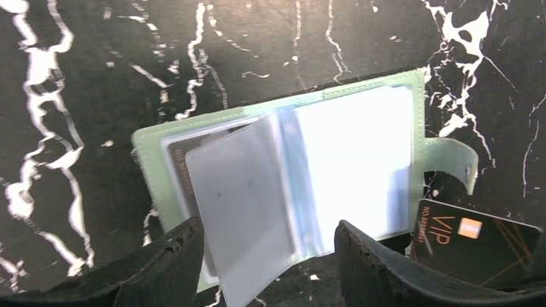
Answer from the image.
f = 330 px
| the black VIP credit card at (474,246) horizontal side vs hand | Right. |
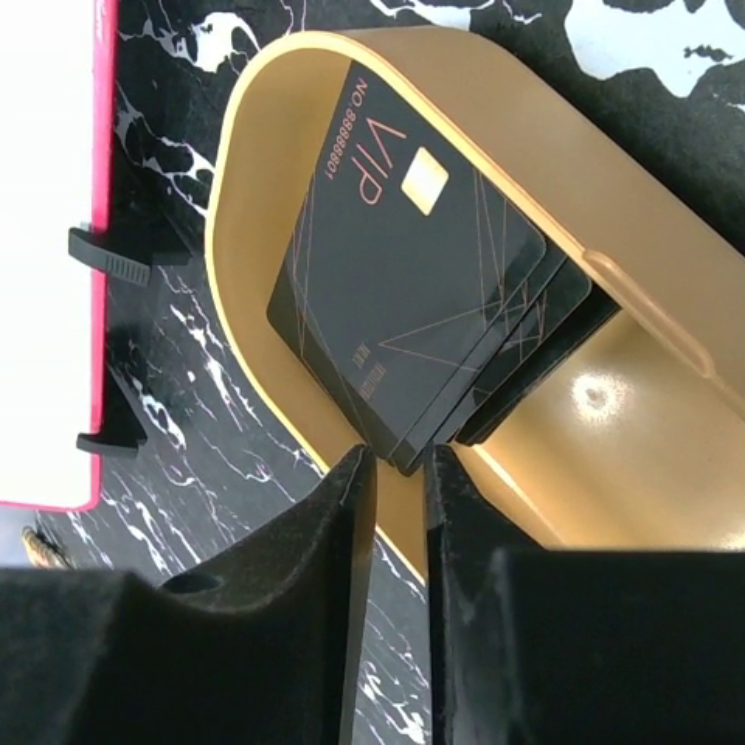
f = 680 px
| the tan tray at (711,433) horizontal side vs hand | Right. |
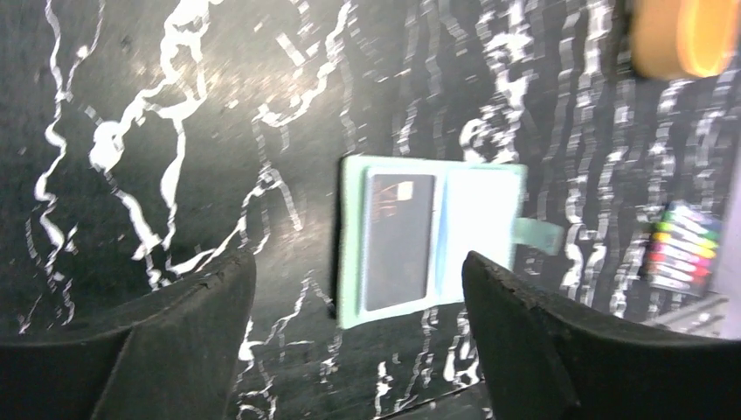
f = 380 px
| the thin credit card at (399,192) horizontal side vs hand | Right. |
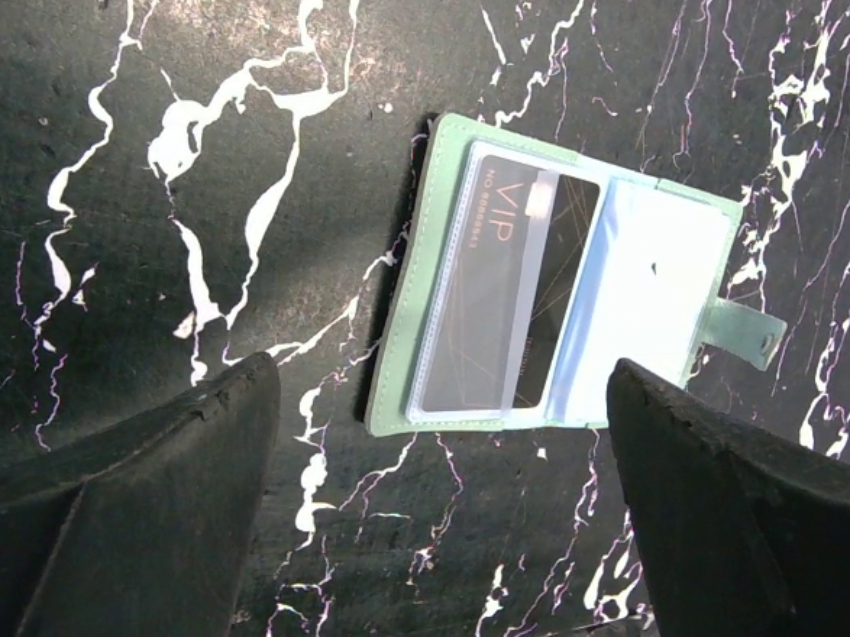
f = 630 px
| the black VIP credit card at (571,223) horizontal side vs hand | Right. |
